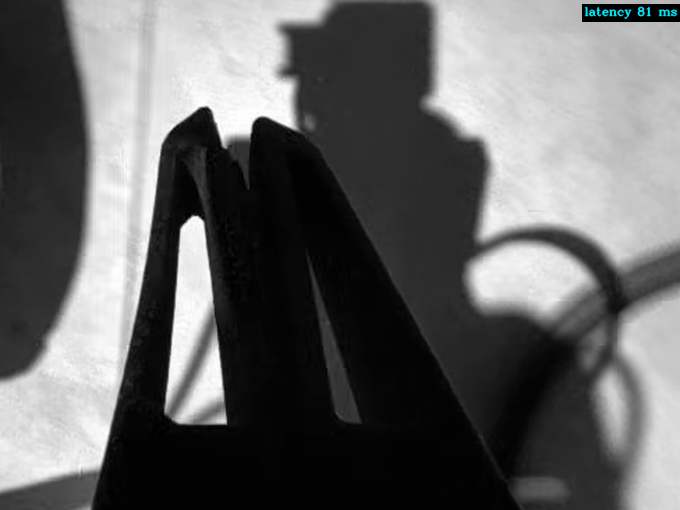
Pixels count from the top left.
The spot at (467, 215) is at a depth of 0.45 meters.
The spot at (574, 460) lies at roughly 0.46 meters from the camera.
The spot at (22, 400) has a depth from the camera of 0.47 meters.
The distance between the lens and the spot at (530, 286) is 0.45 meters.
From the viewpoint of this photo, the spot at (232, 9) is 0.44 meters away.
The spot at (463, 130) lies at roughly 0.44 meters from the camera.
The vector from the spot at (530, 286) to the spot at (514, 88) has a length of 0.09 meters.
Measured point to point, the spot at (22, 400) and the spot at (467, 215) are 0.25 meters apart.
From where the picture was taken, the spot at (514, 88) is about 0.44 meters away.
